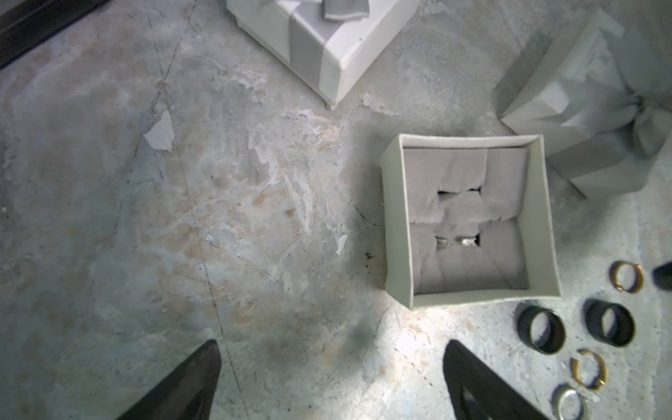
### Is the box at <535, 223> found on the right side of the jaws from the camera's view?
Yep

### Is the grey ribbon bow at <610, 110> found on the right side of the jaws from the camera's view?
Yep

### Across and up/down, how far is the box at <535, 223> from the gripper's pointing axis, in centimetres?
To center the box at <535, 223> on the tool axis, the gripper moves 10.1 centimetres right and 3.1 centimetres up.

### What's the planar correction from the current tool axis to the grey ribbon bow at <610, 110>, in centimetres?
The gripper should go 15.1 centimetres right and 7.8 centimetres up.

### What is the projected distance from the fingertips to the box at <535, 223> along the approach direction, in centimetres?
Still 4.0 centimetres.

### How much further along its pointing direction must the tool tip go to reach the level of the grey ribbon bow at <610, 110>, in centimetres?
Around 7.5 centimetres forward.

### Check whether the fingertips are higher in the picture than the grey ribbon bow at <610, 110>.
Nope.

